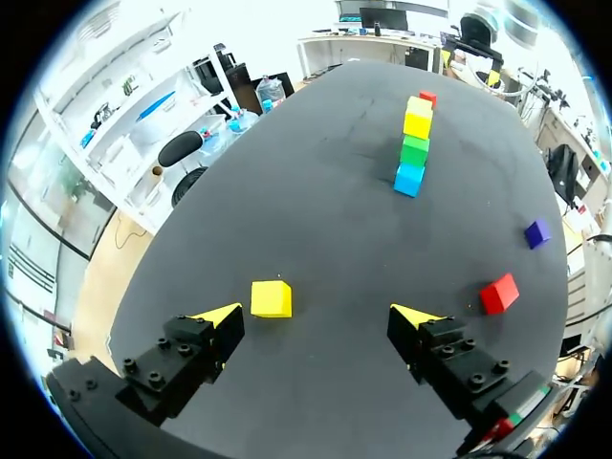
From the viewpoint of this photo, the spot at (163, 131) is 35.6 inches away.
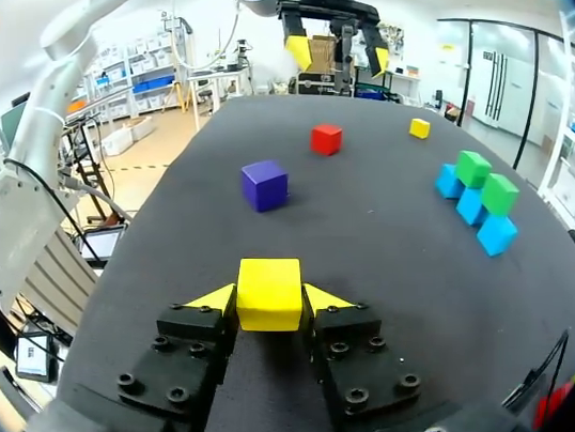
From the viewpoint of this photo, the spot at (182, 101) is 128.0 inches away.
